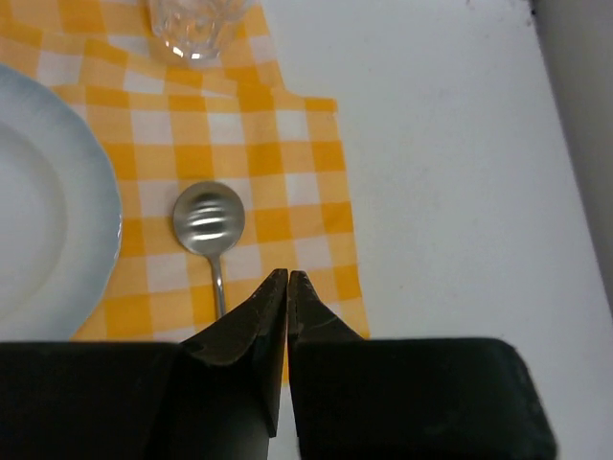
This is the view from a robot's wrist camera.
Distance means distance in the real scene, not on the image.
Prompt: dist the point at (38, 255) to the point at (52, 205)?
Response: 29 mm

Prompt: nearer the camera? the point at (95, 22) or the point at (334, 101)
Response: the point at (95, 22)

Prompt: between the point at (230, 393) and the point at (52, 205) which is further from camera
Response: the point at (52, 205)

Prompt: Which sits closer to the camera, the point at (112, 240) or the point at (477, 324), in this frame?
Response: the point at (112, 240)

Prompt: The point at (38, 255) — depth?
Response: 211 mm

